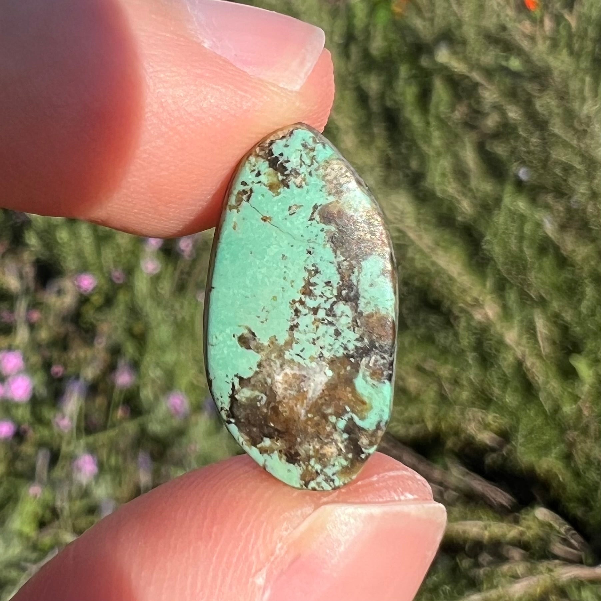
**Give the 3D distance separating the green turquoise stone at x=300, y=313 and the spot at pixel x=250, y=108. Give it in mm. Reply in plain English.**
About 17 millimetres apart.

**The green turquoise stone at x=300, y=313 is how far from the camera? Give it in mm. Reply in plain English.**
Estimated at 68 millimetres.

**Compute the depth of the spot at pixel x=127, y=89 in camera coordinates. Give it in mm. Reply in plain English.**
Its depth is about 72 millimetres.

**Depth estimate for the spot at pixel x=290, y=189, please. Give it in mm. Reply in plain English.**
The depth is 69 millimetres.

